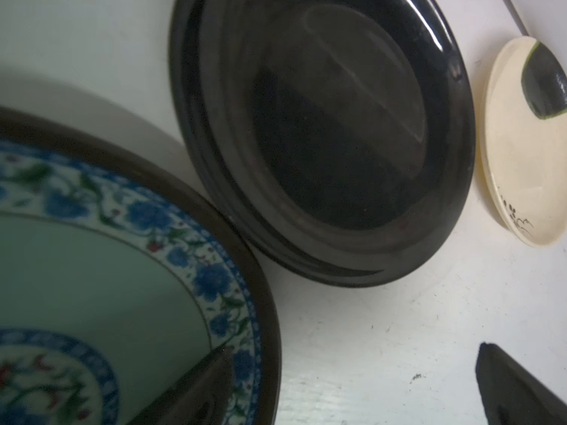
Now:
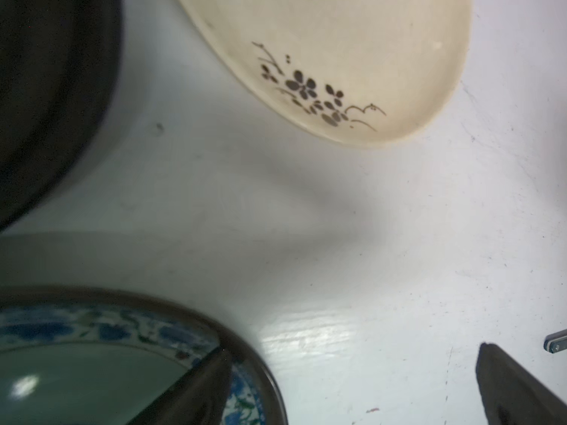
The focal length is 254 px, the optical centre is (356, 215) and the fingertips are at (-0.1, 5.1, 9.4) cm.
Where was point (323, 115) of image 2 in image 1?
[513, 222]
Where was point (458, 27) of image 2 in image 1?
out of view
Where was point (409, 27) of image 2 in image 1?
[544, 177]
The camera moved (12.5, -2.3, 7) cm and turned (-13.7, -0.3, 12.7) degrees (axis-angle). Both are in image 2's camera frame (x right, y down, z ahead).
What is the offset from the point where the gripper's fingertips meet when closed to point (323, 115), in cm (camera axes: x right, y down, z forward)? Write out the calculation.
In image 1: (513, 222)
Lens distortion: small
Corrected for the turn = (513, 222) rotated by (13.7, 0.3, -12.7) degrees = (512, 124)
Parallax in x = 512 - 323 = 189 px
Pixels from centre = 512 - 356 = 156 px
Depth = (focal length · move right - pixels from centre · move ahead) / parallax = (254 · 12.5 - 156 · 7) / 189 = (3175 - 1092) / 189 = 2083 / 189 = 11.0 cm
Right of the camera ≈ -1.5 cm
Down from the camera ≈ -4.1 cm
Offset = (right, down, depth) - fingertips = (-1.5, -4.1, 11.0) - (-0.1, 5.1, 9.4) = (-1.4, -9.2, 1.6) cm
Between the fingers? no
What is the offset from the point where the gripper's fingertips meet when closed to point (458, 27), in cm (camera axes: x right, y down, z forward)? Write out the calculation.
In image 1: out of view, so can't triangulate
Estimated depth ≈ 14.3 cm
Right of the camera ≈ 5.8 cm
Down from the camera ≈ -9.9 cm
Offset = (right, down, depth) - fingertips = (5.8, -9.9, 14.3) - (-0.1, 5.1, 9.4) = (5.9, -15.0, 4.9) cm
Between the fingers? no
